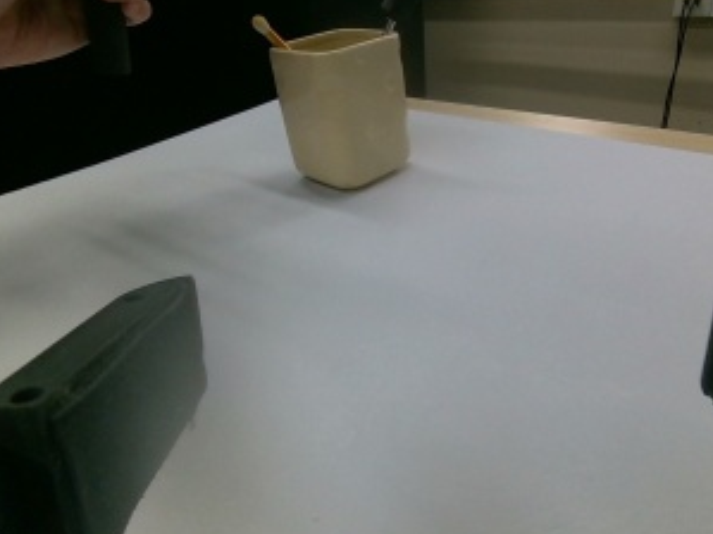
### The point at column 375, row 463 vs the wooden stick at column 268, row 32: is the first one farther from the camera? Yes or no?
no

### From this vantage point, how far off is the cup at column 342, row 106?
0.381 m

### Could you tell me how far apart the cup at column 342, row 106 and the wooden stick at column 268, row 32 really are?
0.088 m

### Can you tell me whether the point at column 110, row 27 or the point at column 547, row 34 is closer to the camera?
the point at column 110, row 27

